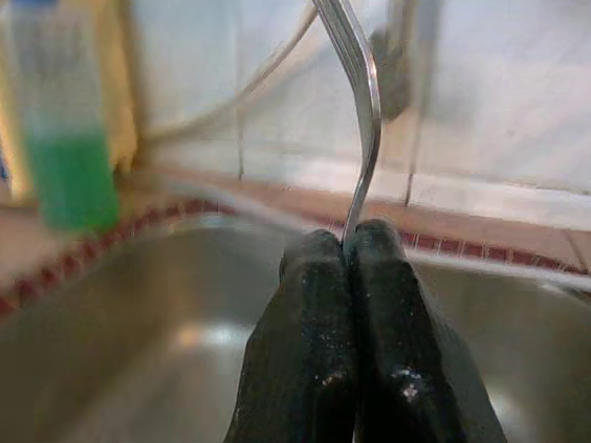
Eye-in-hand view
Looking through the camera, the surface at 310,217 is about 15.7 inches away.
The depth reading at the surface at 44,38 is 11.2 inches.
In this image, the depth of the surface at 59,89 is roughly 11.8 inches.
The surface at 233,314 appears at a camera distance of 17.3 inches.
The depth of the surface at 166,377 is 15.8 inches.
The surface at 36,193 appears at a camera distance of 14.1 inches.
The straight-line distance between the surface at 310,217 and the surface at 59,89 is 8.9 inches.
